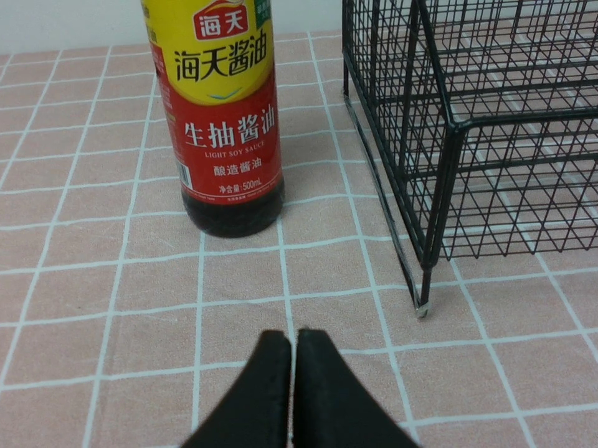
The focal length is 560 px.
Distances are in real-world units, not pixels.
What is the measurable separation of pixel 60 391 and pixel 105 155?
0.202 meters

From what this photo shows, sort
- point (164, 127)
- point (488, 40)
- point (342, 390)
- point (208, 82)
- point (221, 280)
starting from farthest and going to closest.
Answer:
1. point (488, 40)
2. point (164, 127)
3. point (221, 280)
4. point (208, 82)
5. point (342, 390)

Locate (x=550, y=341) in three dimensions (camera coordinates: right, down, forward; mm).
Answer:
(124, 59, 283)

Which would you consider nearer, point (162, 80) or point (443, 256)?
point (162, 80)

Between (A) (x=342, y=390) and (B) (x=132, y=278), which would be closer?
(A) (x=342, y=390)

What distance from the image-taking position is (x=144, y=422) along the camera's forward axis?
25.3cm

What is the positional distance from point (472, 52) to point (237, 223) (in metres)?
0.310

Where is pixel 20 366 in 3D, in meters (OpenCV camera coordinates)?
(-0.138, 0.071, 0.276)

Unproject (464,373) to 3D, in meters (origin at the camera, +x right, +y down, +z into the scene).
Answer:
(0.079, 0.071, 0.270)

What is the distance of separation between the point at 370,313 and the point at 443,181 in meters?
0.096

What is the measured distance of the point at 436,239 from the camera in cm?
25.5

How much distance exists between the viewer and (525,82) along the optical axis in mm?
475

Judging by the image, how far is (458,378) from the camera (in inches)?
10.56

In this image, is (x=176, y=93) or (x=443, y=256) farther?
(x=443, y=256)

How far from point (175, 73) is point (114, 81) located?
26.1cm

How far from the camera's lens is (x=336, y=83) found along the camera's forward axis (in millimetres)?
488

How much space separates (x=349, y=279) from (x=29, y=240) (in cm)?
19.9

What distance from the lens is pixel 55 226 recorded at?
355 millimetres

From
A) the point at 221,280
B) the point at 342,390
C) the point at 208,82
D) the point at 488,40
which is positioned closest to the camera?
the point at 342,390

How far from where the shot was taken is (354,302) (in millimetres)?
304

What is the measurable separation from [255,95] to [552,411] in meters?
0.205

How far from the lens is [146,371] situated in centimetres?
27.3

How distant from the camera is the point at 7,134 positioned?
0.441 meters
